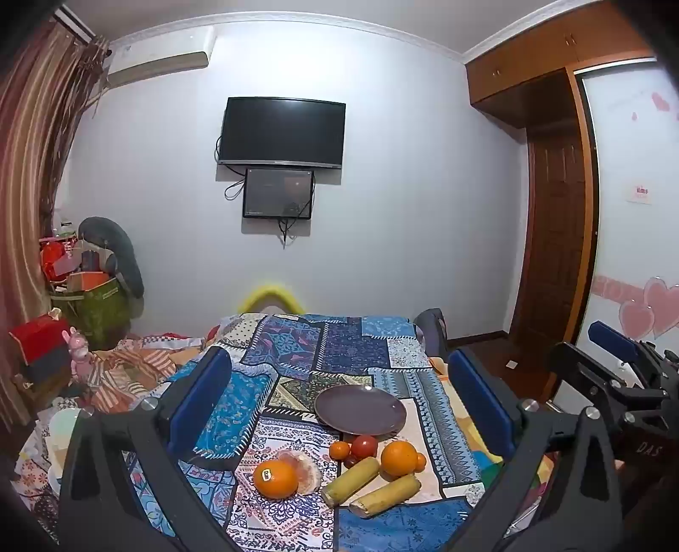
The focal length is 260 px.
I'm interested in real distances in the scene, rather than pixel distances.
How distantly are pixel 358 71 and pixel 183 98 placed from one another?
1176 millimetres

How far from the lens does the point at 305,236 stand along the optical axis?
1.55m

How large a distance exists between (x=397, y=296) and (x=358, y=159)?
0.94m

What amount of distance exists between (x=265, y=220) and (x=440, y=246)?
120.0 centimetres

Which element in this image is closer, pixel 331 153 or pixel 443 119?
pixel 331 153

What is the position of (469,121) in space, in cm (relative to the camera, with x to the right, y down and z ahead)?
(102.3, -121.0, 163.2)

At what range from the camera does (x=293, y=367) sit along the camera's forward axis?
659 millimetres

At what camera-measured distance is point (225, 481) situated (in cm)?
27.5

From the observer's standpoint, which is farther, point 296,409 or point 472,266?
point 472,266

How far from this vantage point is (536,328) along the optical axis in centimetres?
174.9

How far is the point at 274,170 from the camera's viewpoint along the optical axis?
4.436ft

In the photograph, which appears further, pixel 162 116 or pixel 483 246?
pixel 483 246

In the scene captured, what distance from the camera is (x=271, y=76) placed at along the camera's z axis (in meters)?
1.27

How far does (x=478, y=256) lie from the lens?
1.88 metres

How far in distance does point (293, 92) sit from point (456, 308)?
1.95 m

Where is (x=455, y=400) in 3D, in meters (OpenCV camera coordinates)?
(0.278, 0.306, 0.532)

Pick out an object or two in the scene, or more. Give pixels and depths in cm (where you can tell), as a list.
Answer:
- empty purple plate (361, 410): 50.9 cm
- red tomato (364, 446): 36.9 cm
- pink toy (81, 353)
- TV (282, 132): 131.8 cm
- cloth (348, 353): 75.9 cm

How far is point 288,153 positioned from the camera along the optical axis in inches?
53.25
